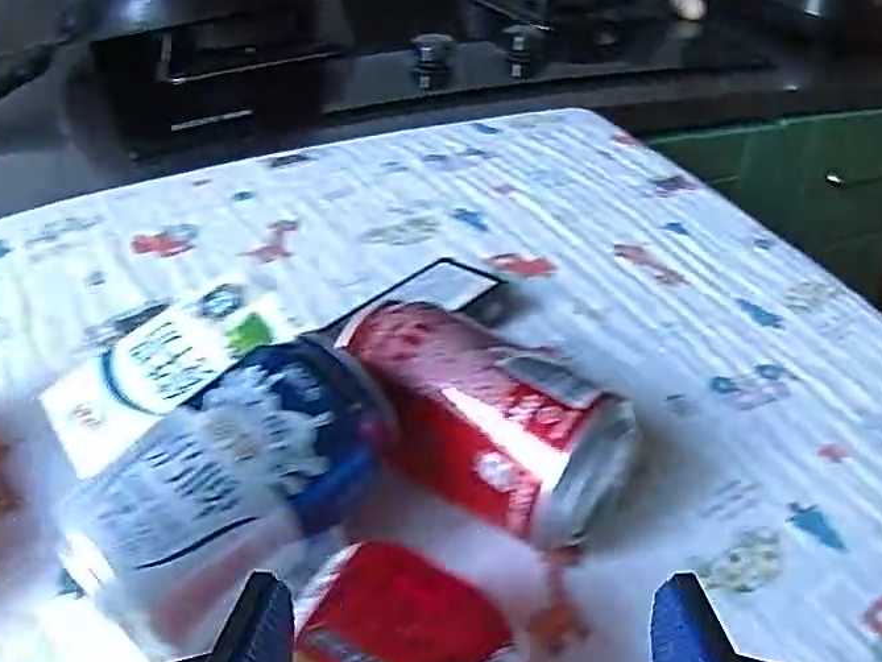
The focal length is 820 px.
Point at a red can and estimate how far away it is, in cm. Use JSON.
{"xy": [506, 430], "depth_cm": 27.9}
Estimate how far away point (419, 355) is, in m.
0.30
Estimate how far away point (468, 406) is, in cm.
28.6
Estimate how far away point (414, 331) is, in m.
0.31
